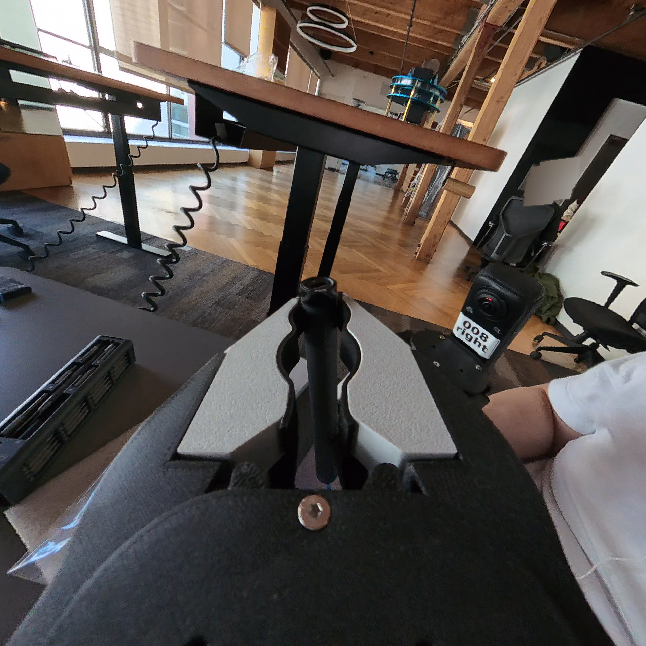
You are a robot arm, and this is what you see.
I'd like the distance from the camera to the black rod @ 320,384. The black rod @ 320,384 sits about 153 mm away.
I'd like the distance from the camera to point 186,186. Point 186,186 sits about 3764 mm away.
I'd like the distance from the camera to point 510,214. Point 510,214 sits about 3091 mm away.
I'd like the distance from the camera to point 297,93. Point 297,93 sits about 509 mm away.
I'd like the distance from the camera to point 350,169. Point 350,169 sits about 1488 mm away.
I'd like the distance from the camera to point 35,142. Point 35,142 sits about 2305 mm away.
